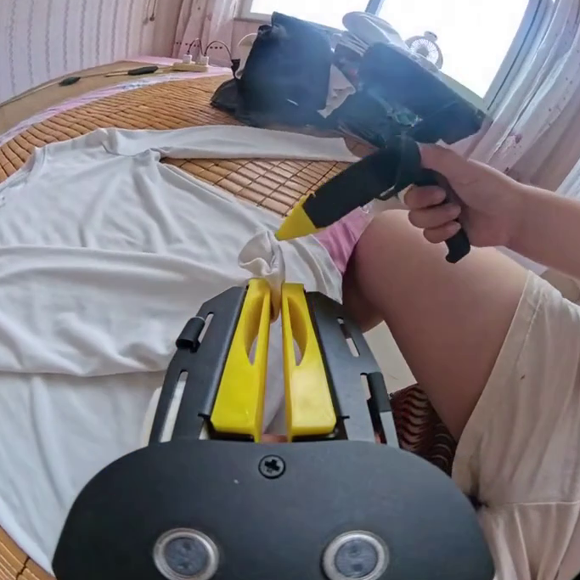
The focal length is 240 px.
### Where along the depth axis is the spot at [166, 194], counting from the camera? Answer in centimeters.
37.6 cm

### By what amount is the spot at [169, 94] deeper than the spot at [219, 393]? Answer in centimeters.
66.5 cm

### distance camera the spot at [428, 196]
Answer in centimeters.
16.1 cm

### At what distance from the camera does the spot at [177, 205] appear? Answer in centimeters.
37.1 cm

### I'd like the distance from the camera to the spot at [147, 92]. Answer in centimeters.
72.1 cm

### Along the viewing direction, how far away is the spot at [211, 188]? Answer in centimeters.
41.3 cm

### Kindly provide the distance between the spot at [177, 205] and the spot at [219, 393]. Answer in centimeters.
39.1 cm

